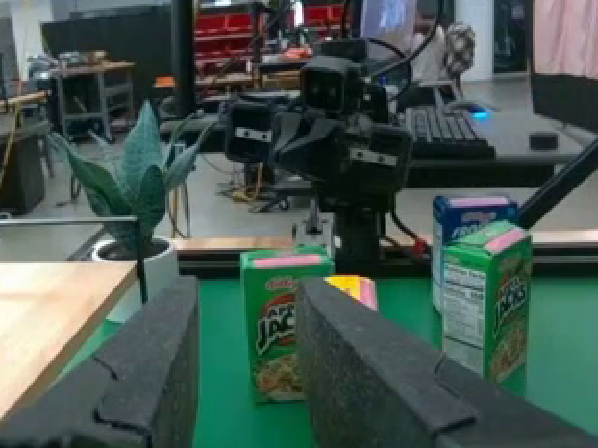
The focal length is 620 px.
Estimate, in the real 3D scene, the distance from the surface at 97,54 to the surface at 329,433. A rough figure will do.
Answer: 5.80 meters
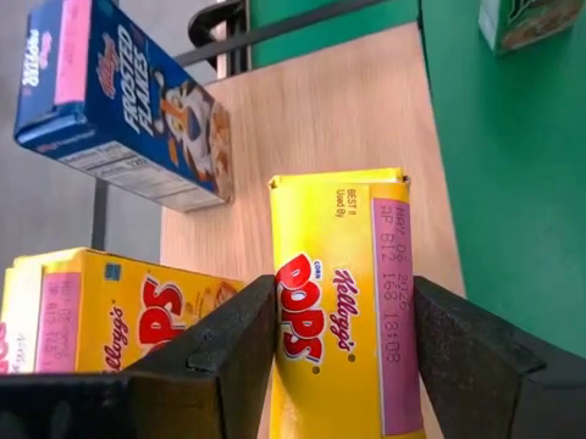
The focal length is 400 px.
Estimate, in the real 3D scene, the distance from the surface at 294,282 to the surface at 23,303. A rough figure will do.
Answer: 0.11 meters
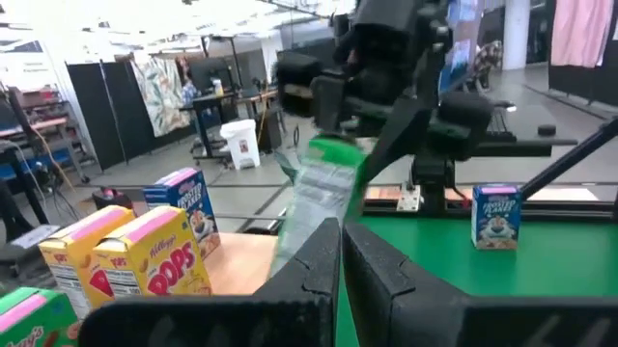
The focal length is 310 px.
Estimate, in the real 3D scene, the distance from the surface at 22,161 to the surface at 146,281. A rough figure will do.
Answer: 3.78 meters
